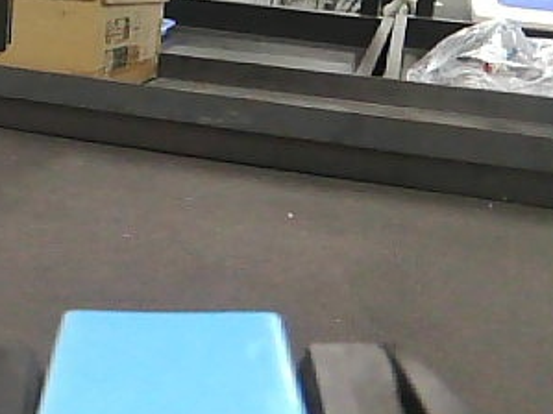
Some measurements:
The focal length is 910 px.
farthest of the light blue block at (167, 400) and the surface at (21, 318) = The surface at (21, 318)
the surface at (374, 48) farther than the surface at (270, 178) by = 62.2 centimeters
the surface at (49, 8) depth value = 97.9 centimeters
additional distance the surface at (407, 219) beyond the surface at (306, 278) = 12.7 centimeters
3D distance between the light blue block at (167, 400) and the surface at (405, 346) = 61.8 centimeters
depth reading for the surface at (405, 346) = 70.0 centimeters
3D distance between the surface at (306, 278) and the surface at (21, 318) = 24.0 centimeters
